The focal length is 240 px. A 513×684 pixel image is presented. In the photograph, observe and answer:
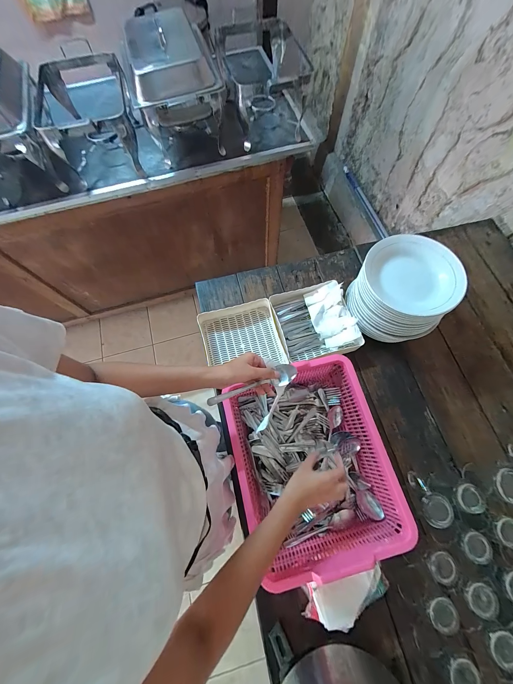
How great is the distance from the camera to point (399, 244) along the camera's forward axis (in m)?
0.597

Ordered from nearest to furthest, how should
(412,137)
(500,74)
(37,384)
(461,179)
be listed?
(37,384), (500,74), (461,179), (412,137)

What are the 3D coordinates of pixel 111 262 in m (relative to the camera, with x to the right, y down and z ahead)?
(-0.628, -0.345, 1.057)

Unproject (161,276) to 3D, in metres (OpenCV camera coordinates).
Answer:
(-0.472, -0.325, 1.210)

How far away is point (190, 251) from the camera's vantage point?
3.639 ft

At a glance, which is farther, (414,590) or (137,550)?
(414,590)

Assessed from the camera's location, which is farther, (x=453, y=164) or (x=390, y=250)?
(x=453, y=164)

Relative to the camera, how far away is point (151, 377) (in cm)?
39.9

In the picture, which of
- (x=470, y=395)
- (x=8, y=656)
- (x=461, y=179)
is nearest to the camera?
(x=8, y=656)

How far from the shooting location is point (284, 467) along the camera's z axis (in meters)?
0.548

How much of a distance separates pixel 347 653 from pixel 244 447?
14.41 inches

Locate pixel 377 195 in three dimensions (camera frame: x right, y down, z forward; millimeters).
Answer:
(727, -876, 1455)

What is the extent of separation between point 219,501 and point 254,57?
1.501 metres

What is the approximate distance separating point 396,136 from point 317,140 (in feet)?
2.869

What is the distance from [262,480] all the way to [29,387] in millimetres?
491

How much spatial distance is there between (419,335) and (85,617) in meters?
0.721

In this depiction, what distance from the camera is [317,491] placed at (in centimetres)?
43.5

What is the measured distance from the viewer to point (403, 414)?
0.628 m

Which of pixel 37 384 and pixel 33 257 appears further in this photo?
pixel 33 257

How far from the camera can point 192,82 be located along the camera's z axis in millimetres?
649

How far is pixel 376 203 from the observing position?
4.844 ft

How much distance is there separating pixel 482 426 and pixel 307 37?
2.514 metres

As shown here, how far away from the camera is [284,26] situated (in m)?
0.793
